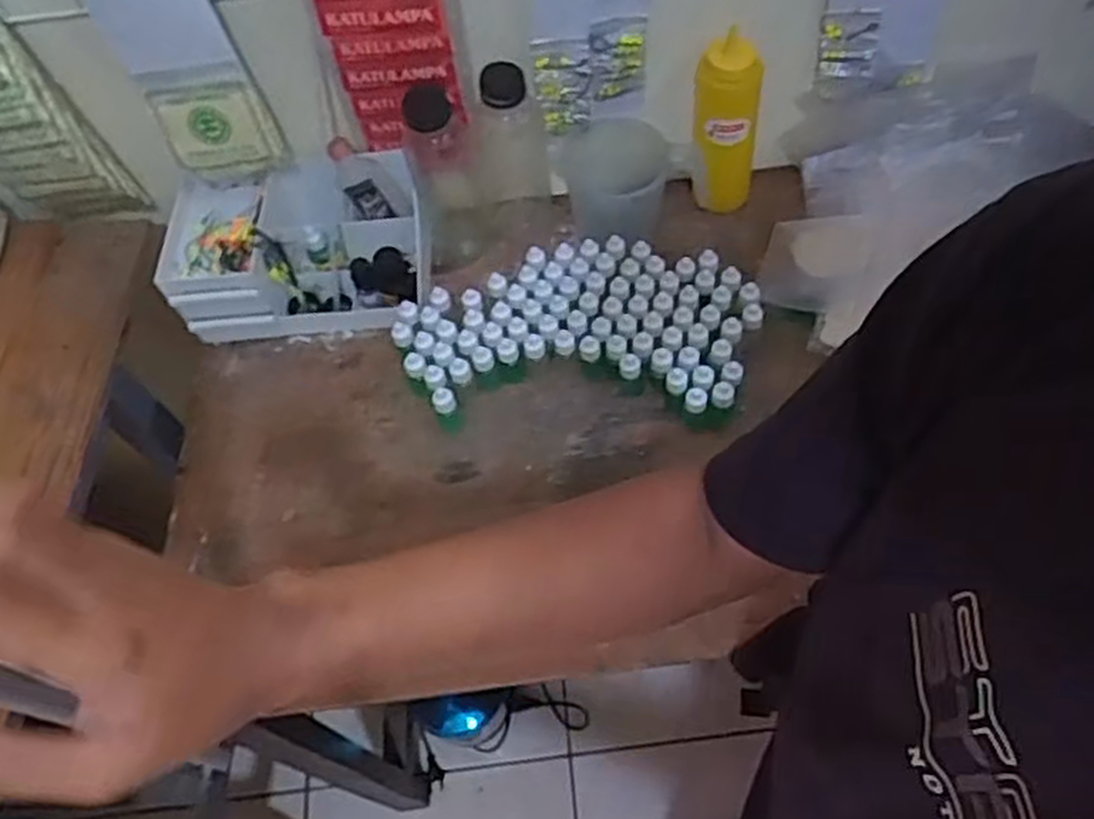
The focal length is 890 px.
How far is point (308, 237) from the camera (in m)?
0.805
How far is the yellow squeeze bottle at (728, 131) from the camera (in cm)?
84.5
